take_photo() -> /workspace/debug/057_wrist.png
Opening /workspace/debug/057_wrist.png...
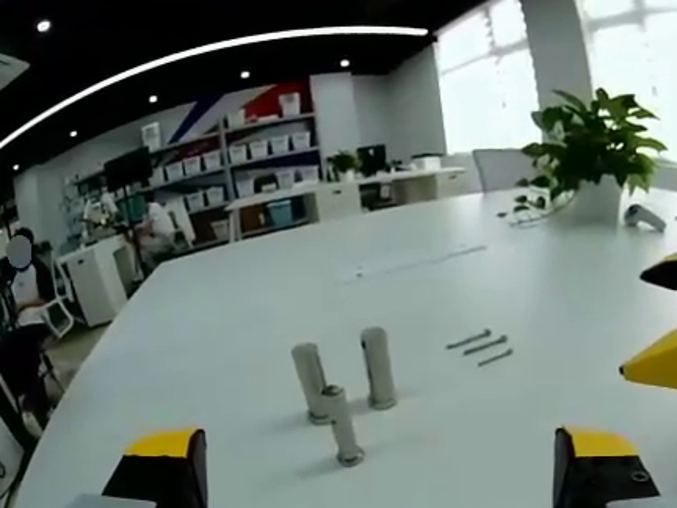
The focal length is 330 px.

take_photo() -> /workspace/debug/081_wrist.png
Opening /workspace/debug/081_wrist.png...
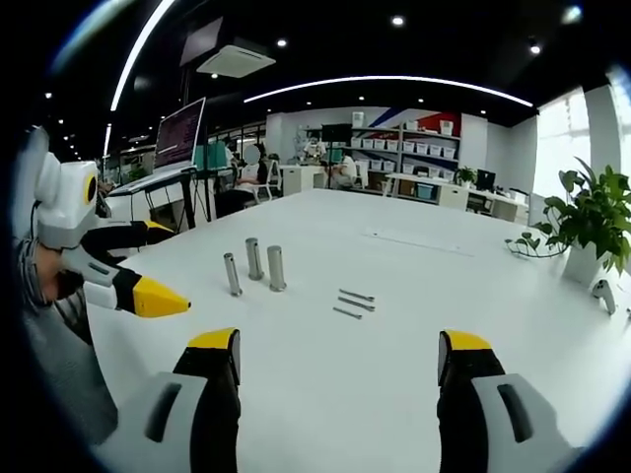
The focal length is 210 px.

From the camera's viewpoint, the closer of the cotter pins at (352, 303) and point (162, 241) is the cotter pins at (352, 303).
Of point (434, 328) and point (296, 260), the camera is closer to point (434, 328).
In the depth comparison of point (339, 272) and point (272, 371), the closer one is point (272, 371).
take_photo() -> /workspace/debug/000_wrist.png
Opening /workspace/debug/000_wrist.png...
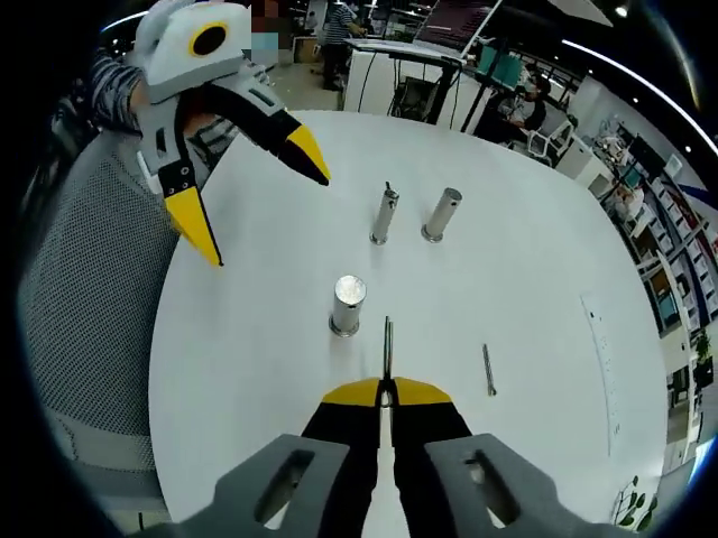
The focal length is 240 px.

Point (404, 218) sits 27.4cm from the camera.
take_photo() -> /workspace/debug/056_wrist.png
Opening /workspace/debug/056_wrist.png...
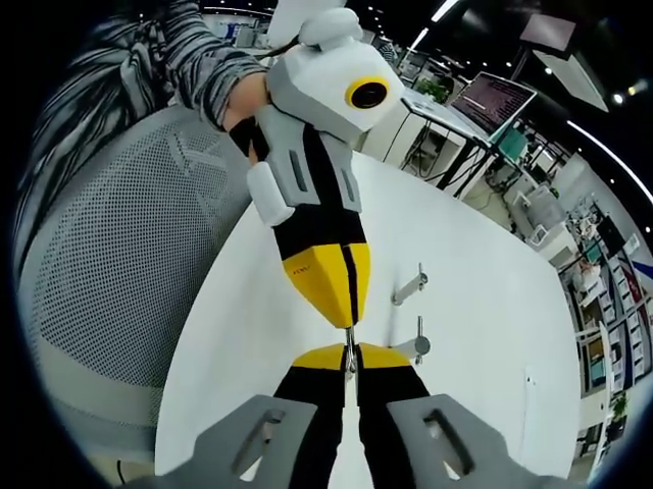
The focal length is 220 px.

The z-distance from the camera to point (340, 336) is 22.5cm.
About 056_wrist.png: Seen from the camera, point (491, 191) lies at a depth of 265.9cm.
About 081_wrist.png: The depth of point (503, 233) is 61.9cm.
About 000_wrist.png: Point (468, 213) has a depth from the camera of 30.5cm.
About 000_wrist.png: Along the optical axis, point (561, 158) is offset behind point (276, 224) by 202.9cm.
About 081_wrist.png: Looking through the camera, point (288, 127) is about 576.1cm away.
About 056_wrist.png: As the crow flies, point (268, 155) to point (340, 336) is 19.6cm.
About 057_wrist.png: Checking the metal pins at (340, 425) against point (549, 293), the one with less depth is the metal pins at (340, 425).
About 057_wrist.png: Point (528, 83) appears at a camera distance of 254.4cm.
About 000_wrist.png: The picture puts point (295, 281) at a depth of 20.7cm.
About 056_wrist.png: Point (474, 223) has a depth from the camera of 48.6cm.
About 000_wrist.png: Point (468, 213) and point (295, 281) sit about 24.3cm from each other.
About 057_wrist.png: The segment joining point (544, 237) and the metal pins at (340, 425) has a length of 61.9cm.
